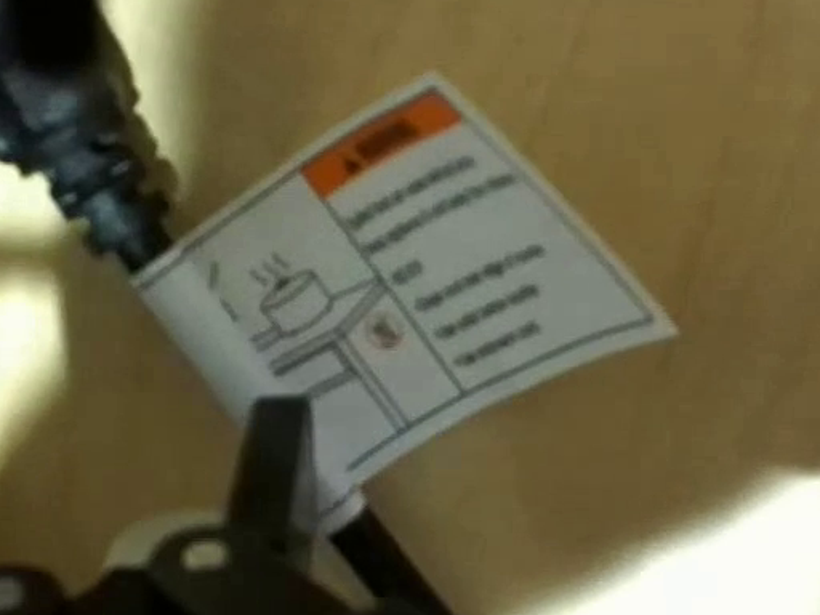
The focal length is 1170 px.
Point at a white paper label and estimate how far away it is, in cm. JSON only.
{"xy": [412, 281], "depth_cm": 15.8}
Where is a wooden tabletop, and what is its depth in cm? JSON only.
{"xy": [795, 199], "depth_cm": 16.8}
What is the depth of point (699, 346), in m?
0.17
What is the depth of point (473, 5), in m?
0.16
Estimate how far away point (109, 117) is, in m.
0.15
